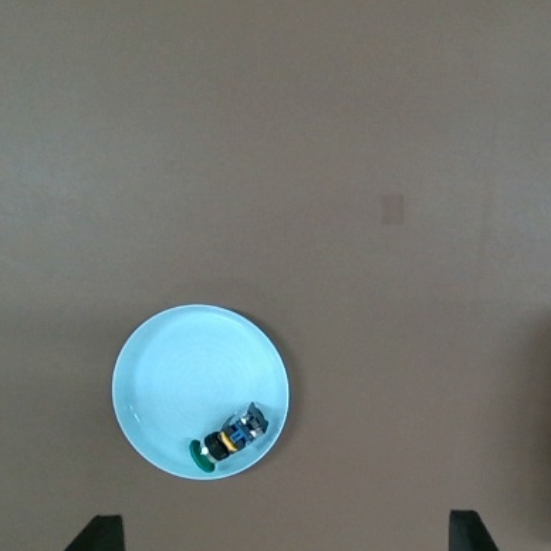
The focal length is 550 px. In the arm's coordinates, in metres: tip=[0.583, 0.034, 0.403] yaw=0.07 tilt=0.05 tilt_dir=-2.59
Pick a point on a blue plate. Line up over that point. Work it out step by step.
Blue plate: at (196, 362)
Going straight down, the gripper lands at: (334, 330)
Gap right in the picture ≈ -0.146 m
Gap up in the picture ≈ -0.031 m
Picture right, in the arm's axes = (cos(yaw), sin(yaw)) = (cos(0.07), sin(0.07)) = (0.998, 0.070)
Picture up, in the arm's axes = (-sin(yaw), cos(yaw)) = (-0.070, 0.998)
Move = gap right × picture right + gap up × picture up = -0.146 × (0.998, 0.070) + (-0.031) × (-0.070, 0.998) = (-0.144, -0.041) m
Goal = tip + move = (0.583, 0.034) + (-0.144, -0.041) = (0.439, -0.007) m
Length of the move = √((-0.144)² + (-0.041)²) = 0.150 m
Lined up already (within 0.02 m)? 0.150 ≥ 0.02, so no
